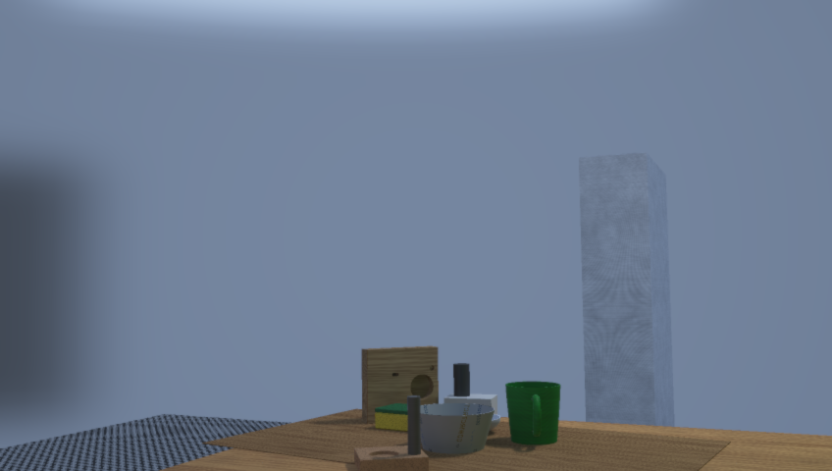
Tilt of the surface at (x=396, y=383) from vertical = 0°
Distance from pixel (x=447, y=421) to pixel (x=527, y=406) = 12cm
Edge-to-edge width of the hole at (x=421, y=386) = 4cm
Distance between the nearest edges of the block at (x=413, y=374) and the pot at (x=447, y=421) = 16cm
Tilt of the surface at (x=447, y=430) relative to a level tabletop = 73°
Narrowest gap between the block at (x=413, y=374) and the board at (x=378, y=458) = 26cm
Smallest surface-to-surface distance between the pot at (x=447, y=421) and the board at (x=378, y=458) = 3cm
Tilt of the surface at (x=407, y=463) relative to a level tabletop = 89°
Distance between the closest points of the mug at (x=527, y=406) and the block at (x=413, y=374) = 19cm
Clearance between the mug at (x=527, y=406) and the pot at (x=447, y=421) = 3cm
